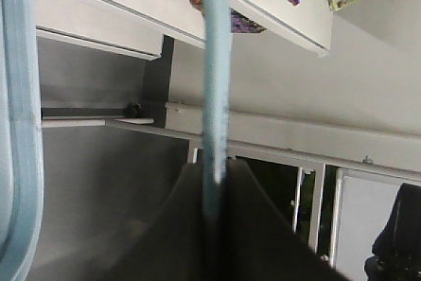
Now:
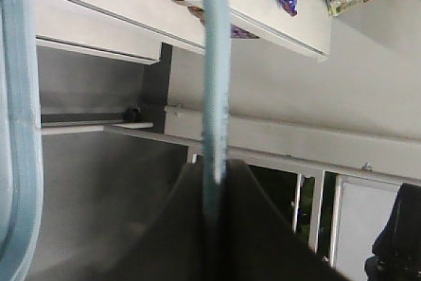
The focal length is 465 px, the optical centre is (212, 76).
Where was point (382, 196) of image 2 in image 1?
[383, 189]
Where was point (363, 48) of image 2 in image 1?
[364, 44]
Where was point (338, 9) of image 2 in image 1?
[339, 4]
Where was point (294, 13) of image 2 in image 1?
[296, 2]
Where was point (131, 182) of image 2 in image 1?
[132, 178]
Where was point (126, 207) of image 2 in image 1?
[126, 203]
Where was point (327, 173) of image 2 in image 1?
[328, 167]
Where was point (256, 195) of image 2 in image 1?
on the gripper
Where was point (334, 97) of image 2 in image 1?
[334, 93]
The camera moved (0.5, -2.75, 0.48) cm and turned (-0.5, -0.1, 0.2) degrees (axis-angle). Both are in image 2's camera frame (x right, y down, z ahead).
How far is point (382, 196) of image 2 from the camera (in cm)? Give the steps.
Same point in image 1: (383, 189)
Lens distortion: small
Corrected for the turn = (383, 189) rotated by (0.5, 0.1, -0.2) degrees = (384, 184)
Disparity in y = 184 - 196 = -12 px
Pixels from centre = 184 - 76 = 108 px
Depth = (focal length × move down - pixels from centre × move ahead) / disparity = (465 × (-2.75) - 108 × 0.48) / (-12) = (-1278.75 - 51.84) / (-12) = -1330.59 / (-12) = 110.9 cm
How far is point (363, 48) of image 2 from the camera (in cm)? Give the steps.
Same point in image 1: (364, 44)
Lens distortion: small
Corrected for the turn = (364, 44) rotated by (0.5, 0.1, -0.2) degrees = (365, 39)
Disparity in y = 39 - 48 = -9 px, too small to triangulate
Estimated depth ≈ 146.4 cm
